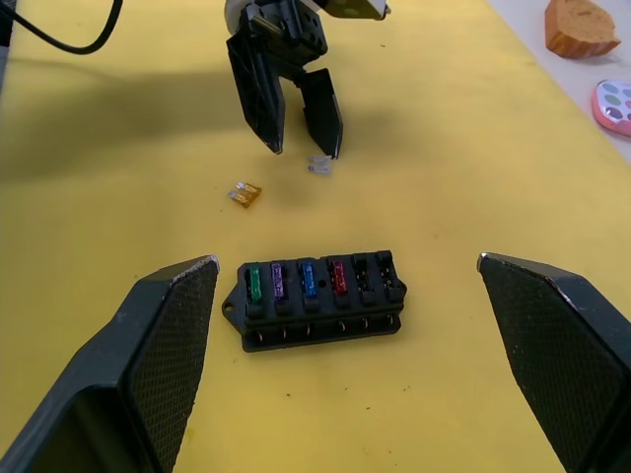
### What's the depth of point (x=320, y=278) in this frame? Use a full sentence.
From where the picture was taken, point (x=320, y=278) is about 21.5 centimeters away.

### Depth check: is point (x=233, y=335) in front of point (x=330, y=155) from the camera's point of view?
Yep

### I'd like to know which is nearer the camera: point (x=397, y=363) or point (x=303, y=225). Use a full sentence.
From the camera's viewpoint, the closer of point (x=397, y=363) and point (x=303, y=225) is point (x=397, y=363).

